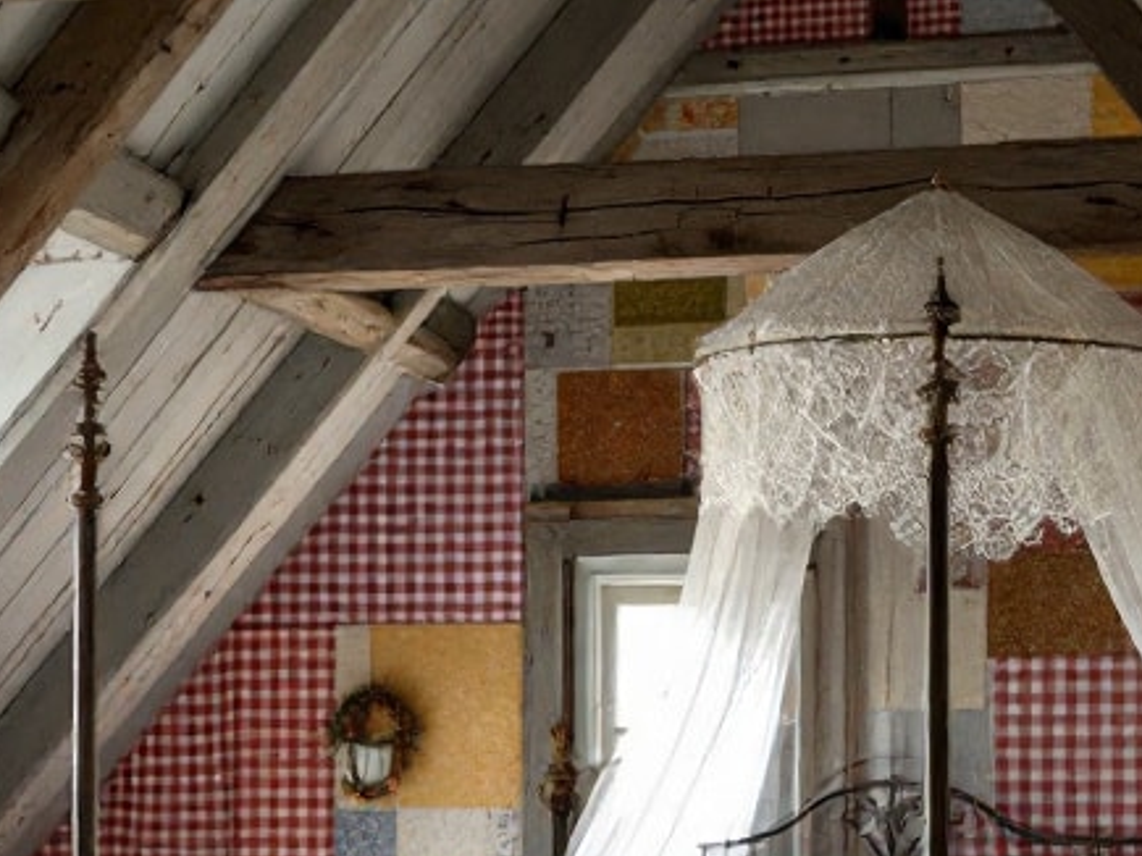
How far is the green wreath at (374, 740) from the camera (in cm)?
762.5
